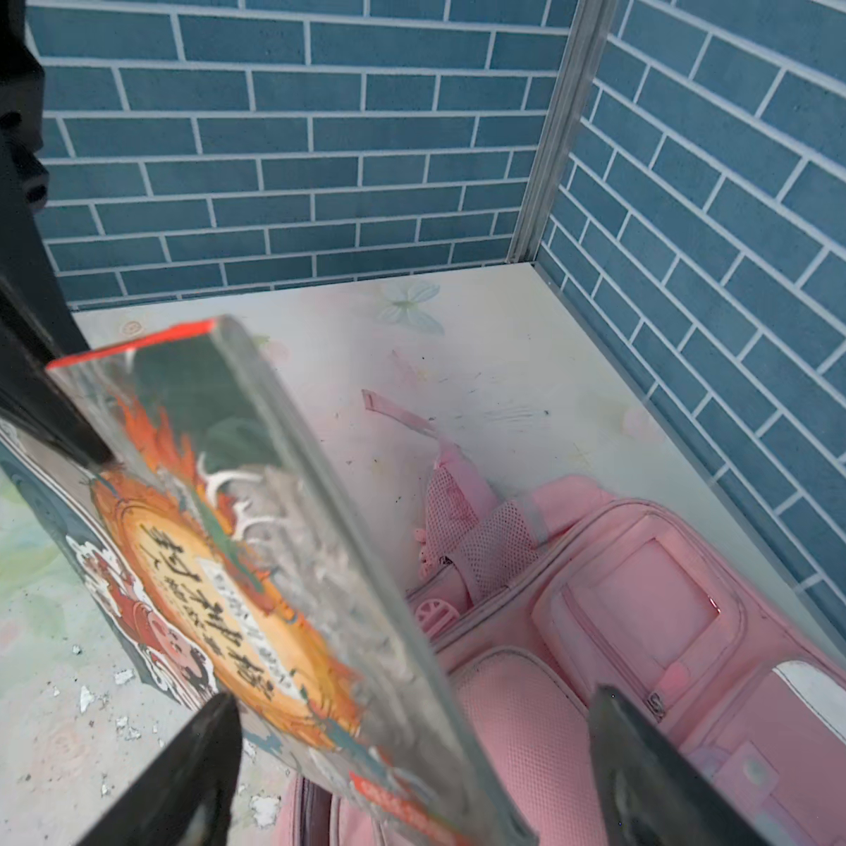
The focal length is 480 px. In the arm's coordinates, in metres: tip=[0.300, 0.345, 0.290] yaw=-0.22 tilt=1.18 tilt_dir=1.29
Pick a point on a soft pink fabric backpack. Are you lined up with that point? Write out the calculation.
Soft pink fabric backpack: at (574, 591)
Where the gripper would land if it went straight down: (342, 828)
Offset right in the image ≈ 0.162 m
Offset up in the image ≈ 0.129 m
Image right, in the arm's axes = (cos(yaw), sin(yaw)) = (cos(-0.22), sin(-0.22)) = (0.976, -0.218)
Image up, in the arm's axes = (-sin(yaw), cos(yaw)) = (0.218, 0.976)
Move = offset right * image right + offset up * image up = 0.162 * (0.976, -0.218) + 0.129 * (0.218, 0.976) = (0.186, 0.091) m
Goal = tip + move = (0.300, 0.345) + (0.186, 0.091) = (0.486, 0.436) m
Length of the move = sqrt(0.186^2 + 0.091^2) = 0.207 m
Lined up (within 0.02 m)? 0.207 >= 0.02, so no
